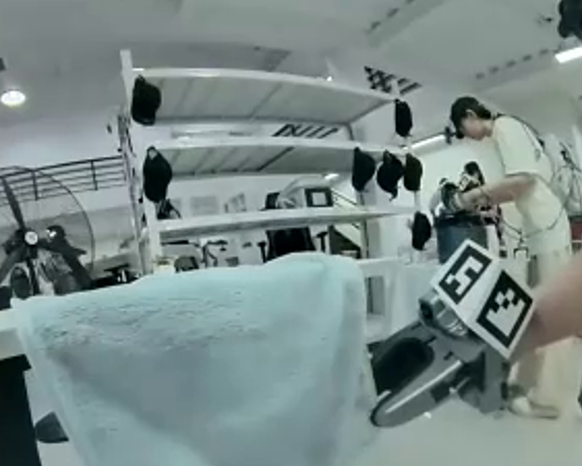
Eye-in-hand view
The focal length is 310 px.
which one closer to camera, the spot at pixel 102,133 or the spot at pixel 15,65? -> spot at pixel 15,65
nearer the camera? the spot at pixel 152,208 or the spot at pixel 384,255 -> spot at pixel 152,208
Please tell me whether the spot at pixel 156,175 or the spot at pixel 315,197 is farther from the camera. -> spot at pixel 315,197
